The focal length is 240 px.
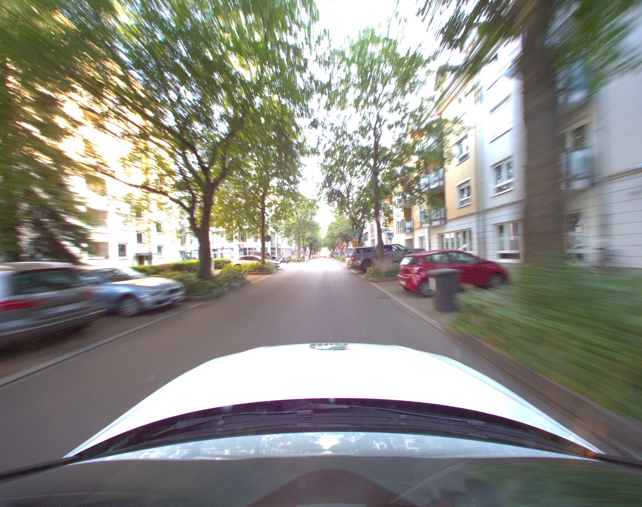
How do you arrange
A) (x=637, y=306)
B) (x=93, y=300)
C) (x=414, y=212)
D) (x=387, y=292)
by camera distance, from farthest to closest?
(x=414, y=212) → (x=387, y=292) → (x=93, y=300) → (x=637, y=306)

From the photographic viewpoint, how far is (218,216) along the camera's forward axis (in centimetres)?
1641

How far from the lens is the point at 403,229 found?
24.5 metres

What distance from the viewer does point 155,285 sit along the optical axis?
23.0 feet

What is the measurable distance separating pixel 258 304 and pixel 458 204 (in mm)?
14622

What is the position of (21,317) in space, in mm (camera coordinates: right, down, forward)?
(-5110, 1080, 4040)

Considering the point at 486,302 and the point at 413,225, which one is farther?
the point at 413,225

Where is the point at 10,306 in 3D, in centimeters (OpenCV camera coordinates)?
(-527, 89, 401)

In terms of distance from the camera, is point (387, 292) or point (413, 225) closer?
point (387, 292)

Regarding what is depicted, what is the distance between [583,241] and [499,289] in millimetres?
7101

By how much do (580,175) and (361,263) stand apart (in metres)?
11.7

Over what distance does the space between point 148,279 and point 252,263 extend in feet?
49.3

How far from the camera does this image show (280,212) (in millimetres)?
24087

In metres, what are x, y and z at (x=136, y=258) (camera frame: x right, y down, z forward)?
(-19.67, 0.62, 24.95)

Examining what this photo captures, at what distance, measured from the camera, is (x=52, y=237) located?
11979 mm

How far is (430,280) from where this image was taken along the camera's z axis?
626 centimetres

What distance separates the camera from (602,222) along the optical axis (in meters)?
7.60

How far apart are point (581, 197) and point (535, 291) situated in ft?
26.8

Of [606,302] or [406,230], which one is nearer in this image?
[606,302]

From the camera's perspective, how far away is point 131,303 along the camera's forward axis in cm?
662

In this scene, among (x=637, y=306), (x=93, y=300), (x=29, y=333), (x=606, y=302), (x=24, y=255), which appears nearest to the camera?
(x=637, y=306)

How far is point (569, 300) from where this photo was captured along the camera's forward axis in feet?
9.97

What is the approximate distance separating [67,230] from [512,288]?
19.1 meters
